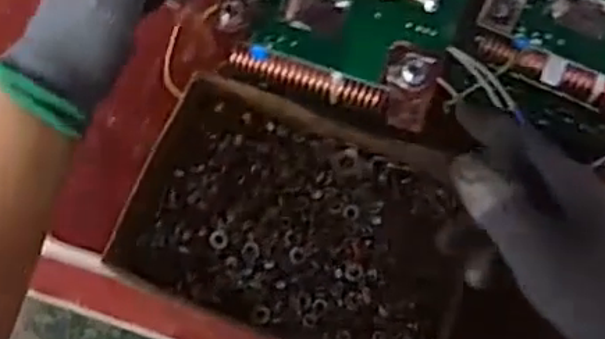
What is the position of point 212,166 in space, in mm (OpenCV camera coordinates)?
(-60, -2, 521)

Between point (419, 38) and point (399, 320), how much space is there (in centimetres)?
17.8

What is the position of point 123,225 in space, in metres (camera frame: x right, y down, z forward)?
(-0.111, 0.035, 0.481)

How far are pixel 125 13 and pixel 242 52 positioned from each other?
0.214 feet

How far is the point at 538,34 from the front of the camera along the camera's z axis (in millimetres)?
423

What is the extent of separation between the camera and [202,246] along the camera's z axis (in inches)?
19.33

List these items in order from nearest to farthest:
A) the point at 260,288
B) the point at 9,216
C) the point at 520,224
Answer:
the point at 520,224 → the point at 9,216 → the point at 260,288

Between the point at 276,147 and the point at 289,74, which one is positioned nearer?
the point at 289,74

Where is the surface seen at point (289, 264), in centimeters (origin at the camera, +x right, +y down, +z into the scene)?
(-0.8, 6.2, 50.5)

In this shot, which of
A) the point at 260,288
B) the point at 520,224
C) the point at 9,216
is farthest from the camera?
the point at 260,288

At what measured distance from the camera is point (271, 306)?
485mm

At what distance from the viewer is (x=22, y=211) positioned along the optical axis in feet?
1.372

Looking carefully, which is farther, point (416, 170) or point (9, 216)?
point (416, 170)

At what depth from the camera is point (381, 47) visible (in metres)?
0.420

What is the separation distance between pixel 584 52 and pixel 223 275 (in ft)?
0.823

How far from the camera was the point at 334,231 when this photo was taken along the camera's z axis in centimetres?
51.0

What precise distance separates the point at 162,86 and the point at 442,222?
21.7cm

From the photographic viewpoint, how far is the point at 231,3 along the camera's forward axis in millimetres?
421

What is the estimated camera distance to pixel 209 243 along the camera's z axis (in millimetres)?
492

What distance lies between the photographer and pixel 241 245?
1.621 ft

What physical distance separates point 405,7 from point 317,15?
48mm

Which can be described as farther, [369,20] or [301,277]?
[301,277]

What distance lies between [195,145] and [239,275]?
3.78 inches
